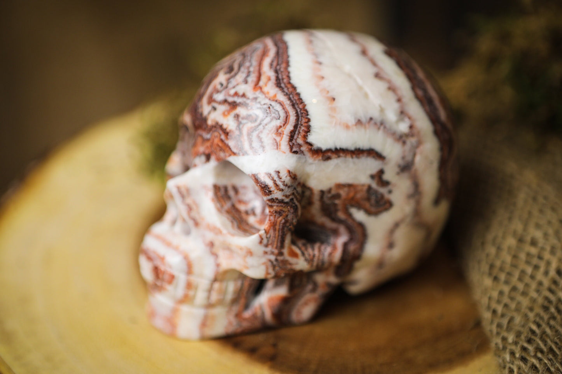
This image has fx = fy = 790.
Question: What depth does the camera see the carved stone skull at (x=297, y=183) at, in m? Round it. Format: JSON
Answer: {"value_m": 0.19}

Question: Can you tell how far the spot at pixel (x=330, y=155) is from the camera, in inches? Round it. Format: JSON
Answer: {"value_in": 7}

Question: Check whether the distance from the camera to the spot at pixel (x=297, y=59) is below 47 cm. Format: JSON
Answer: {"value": true}

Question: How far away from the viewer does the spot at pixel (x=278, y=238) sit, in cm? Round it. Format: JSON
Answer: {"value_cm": 19}

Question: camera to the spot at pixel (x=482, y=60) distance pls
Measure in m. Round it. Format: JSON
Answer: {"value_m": 0.27}

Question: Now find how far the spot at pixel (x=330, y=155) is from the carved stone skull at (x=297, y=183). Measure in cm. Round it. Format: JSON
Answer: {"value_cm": 1}

